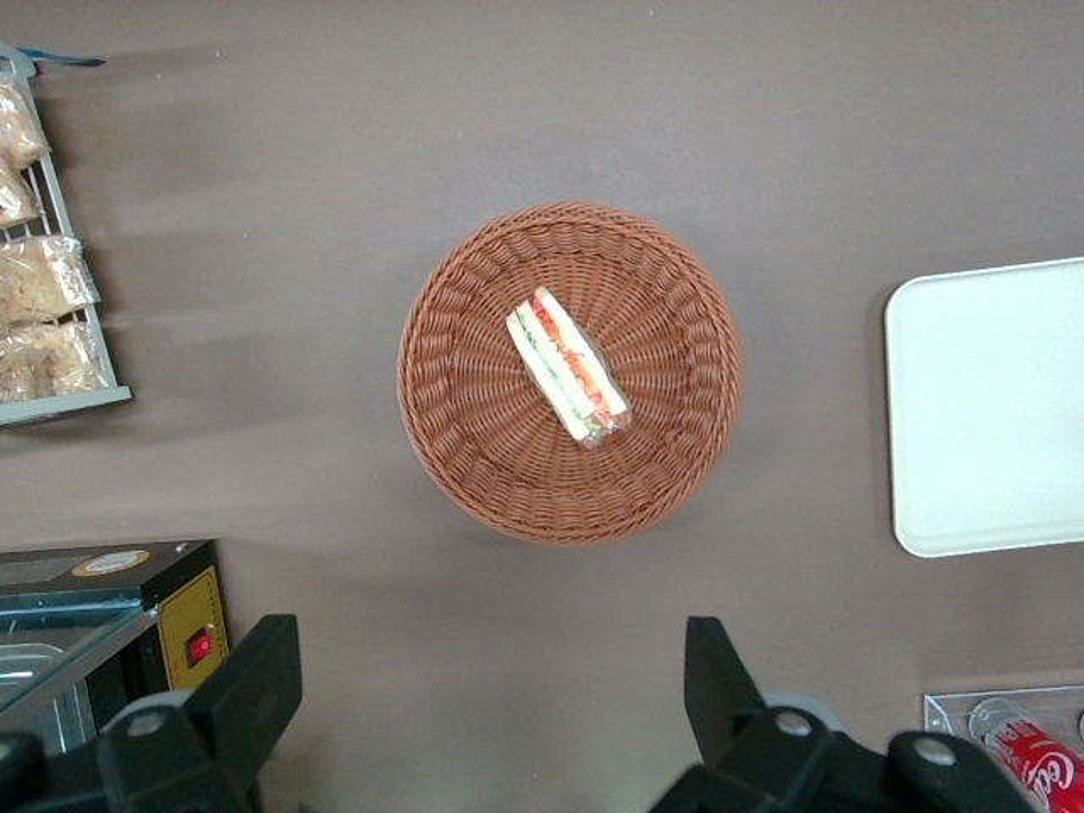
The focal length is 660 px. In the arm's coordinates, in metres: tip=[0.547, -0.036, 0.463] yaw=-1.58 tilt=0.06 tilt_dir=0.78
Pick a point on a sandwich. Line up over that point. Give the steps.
Sandwich: at (568, 368)
Going straight down, the gripper lands at: (550, 411)
Offset right in the image ≈ 0.017 m
Offset up in the image ≈ 0.043 m
Image right, in the arm's axes = (cos(yaw), sin(yaw)) = (cos(-1.58), sin(-1.58)) = (-0.009, -1.000)
Image up, in the arm's axes = (-sin(yaw), cos(yaw)) = (1.000, -0.009)
Move = offset right * image right + offset up * image up = 0.017 * (-0.009, -1.000) + 0.043 * (1.000, -0.009) = (0.043, -0.017) m
Goal = tip + move = (0.547, -0.036) + (0.043, -0.017) = (0.590, -0.053) m
Length of the move = sqrt(0.043^2 + (-0.017)^2) = 0.046 m
Lined up before the move (within 0.02 m)? 0.046 >= 0.02, so no
